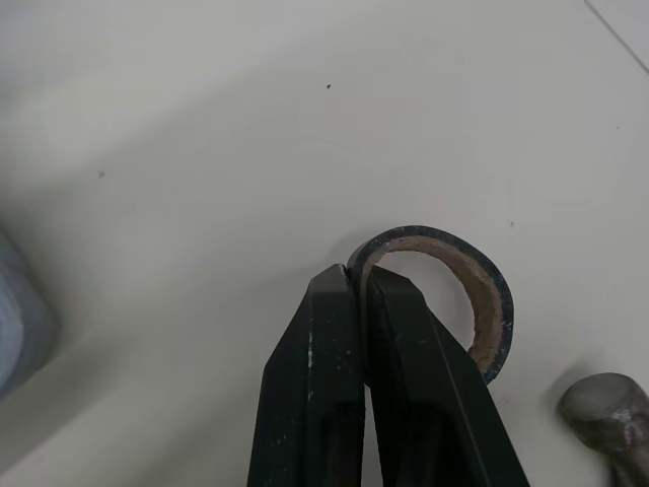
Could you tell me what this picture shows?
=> Black gripper jaws pinch the side of a dark tape roll on a pale surface, with a rounded metallic object and a grey-blue object partly in view at the edges.
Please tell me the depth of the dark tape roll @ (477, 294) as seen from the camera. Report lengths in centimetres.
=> About 10 centimetres.
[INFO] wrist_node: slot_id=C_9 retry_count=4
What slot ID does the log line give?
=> The log line gives the slot ID as C_9.
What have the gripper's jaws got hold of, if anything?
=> The jaws are gripping the side of a dark ring with a brown inside, which looks like a roll of tape.
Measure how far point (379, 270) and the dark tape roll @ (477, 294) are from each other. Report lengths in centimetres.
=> About 3 centimetres.
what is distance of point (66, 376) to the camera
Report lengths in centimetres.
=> About 9 centimetres.
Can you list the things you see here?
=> Black gripper jaws, dark tape roll, rounded metallic object, grey-blue object, pale surface
